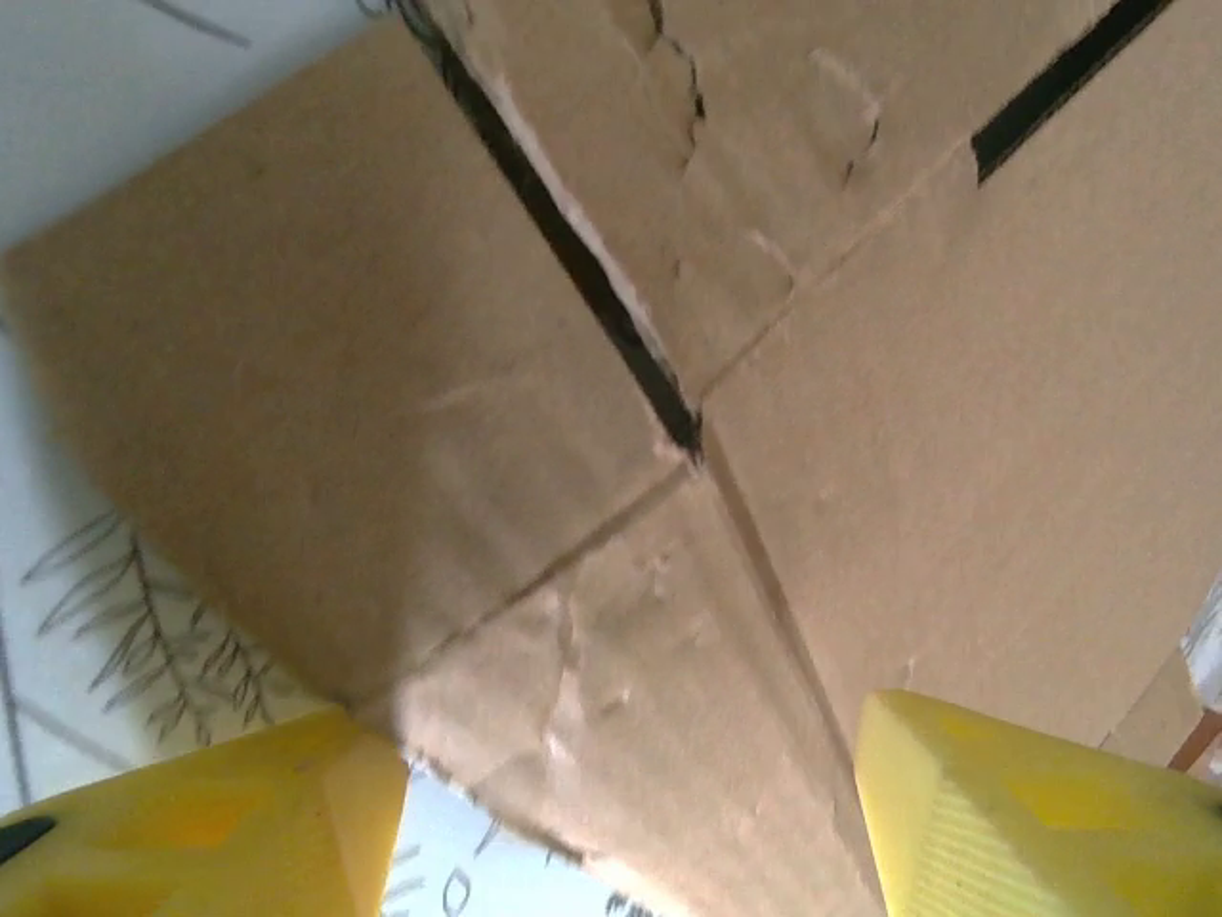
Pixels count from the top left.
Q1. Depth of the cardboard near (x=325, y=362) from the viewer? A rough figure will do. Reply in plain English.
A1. The distance from the camera to the cardboard near (x=325, y=362) is 0.07 metres.

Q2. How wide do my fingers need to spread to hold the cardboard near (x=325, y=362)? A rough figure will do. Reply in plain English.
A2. Side to side, the width of the cardboard near (x=325, y=362) is about 0.05 metres.

